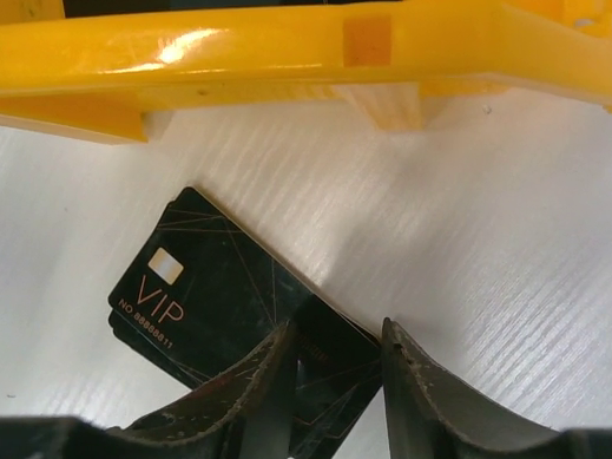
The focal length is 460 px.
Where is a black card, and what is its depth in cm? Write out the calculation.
Location: (203, 293)
Edges: (140, 253), (364, 407)
Apparent size = √((364 − 140)² + (407 − 253)²) = 272 px
True size ≈ 9.3 cm
Depth = focal length × true size / apparent size = 460 × 9.3 / 272 = 15.7 cm
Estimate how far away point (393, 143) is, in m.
0.142
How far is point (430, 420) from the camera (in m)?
0.074
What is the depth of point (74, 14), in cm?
14.7
